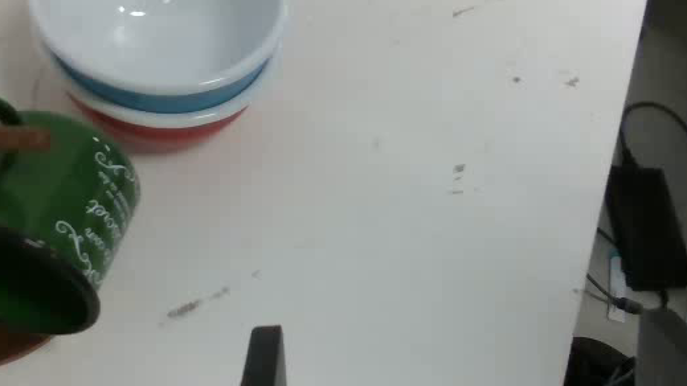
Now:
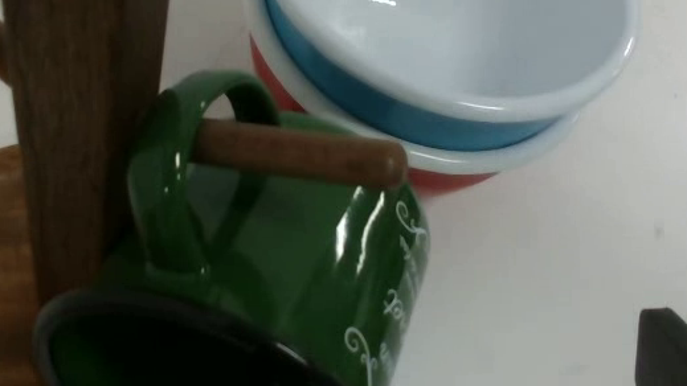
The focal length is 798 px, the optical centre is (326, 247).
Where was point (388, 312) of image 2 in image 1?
[90, 212]
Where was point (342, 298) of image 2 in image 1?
[55, 206]
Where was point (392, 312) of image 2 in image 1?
[94, 212]
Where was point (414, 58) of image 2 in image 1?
[173, 49]
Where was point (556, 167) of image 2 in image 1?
[298, 107]
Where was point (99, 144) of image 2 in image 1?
out of view
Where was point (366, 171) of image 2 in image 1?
[28, 143]
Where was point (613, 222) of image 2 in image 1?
[340, 140]
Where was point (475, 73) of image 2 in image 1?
[214, 53]
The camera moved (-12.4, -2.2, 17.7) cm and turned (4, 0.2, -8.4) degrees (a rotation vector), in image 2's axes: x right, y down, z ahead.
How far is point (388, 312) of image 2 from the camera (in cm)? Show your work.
Match in image 1: (90, 212)
Lens distortion: small
Corrected for the turn = (90, 212) rotated by (-4, -0.2, 8.4) degrees = (91, 233)
Disparity in x = 91 − 388 = -297 px
Pixels from centre = 91 − 326 = -235 px
Depth = (focal length × move right − pixels from centre × move ahead) / disparity = (798 × (-12.4) − (-235) × 17.7) / (-297) = (-9895.2 − (-4159.5)) / (-297) = -5735.7 / (-297) = 19.3 cm
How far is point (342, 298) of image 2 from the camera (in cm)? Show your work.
Match in image 1: (55, 206)
Lens distortion: small
Corrected for the turn = (55, 206) rotated by (-4, -0.2, 8.4) degrees = (57, 222)
Disparity in x = 57 − 342 = -285 px
Pixels from centre = 57 − 326 = -269 px
Depth = (focal length × move right − pixels from centre × move ahead) / disparity = (798 × (-12.4) − (-269) × 17.7) / (-285) = (-9895.2 − (-4761.3)) / (-285) = -5133.9 / (-285) = 18.0 cm
